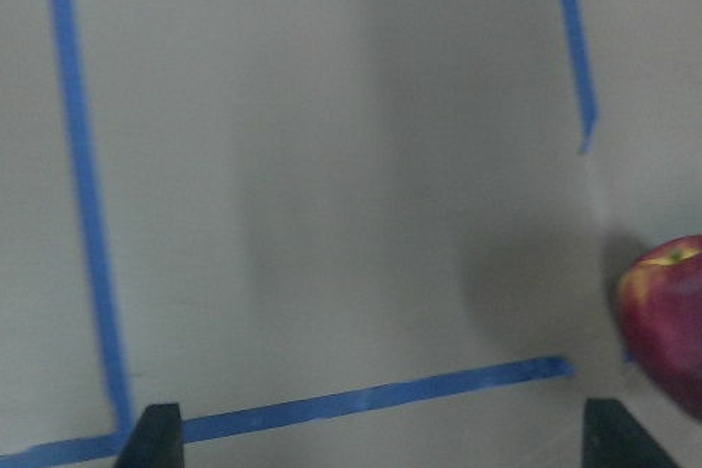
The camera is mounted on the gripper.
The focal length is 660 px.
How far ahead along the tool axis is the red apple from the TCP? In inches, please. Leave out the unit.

4

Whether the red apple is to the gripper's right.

Yes

